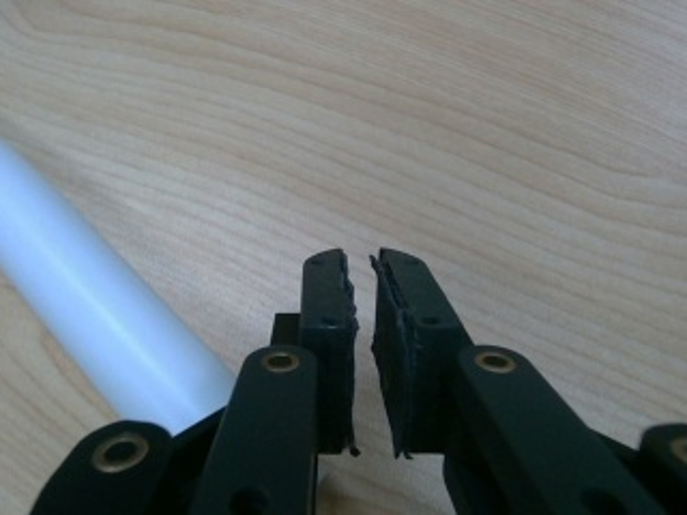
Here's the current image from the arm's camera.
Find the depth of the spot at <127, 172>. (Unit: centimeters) 14.9
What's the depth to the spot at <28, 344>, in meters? 0.125
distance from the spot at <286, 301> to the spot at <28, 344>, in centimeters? 7.3
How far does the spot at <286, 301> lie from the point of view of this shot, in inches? 5.2
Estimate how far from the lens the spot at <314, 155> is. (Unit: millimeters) 154
